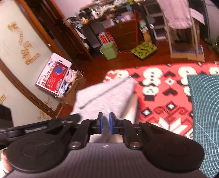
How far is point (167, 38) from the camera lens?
1205mm

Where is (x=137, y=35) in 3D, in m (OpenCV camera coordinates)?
(0.502, -0.843, 1.331)

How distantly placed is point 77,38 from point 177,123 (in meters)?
1.954

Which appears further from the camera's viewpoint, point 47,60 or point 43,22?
point 43,22

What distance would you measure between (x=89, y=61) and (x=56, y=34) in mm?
1255

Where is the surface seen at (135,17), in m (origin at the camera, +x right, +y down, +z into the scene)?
(0.438, -1.052, 1.132)

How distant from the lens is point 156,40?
1434mm

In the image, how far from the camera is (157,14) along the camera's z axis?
1.106m

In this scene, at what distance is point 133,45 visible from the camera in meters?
1.533

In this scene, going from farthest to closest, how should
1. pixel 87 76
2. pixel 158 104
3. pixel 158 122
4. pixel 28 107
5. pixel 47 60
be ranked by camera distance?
pixel 87 76
pixel 47 60
pixel 28 107
pixel 158 104
pixel 158 122

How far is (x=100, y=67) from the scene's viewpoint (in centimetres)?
170.5

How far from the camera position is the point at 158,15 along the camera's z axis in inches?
44.03

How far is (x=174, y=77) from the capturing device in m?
0.257

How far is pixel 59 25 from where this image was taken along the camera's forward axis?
1.787m

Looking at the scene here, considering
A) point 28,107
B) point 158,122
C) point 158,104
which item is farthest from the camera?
point 28,107

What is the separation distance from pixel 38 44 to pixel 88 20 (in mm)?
989

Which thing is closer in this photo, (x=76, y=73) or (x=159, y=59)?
(x=159, y=59)

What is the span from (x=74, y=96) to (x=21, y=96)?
2.488 feet

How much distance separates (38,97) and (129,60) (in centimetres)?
140.9

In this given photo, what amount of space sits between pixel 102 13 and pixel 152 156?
1775 mm

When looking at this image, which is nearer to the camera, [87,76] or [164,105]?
[164,105]

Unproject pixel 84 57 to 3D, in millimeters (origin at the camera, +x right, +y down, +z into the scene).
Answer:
(-477, -736, 2221)

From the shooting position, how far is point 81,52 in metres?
2.128
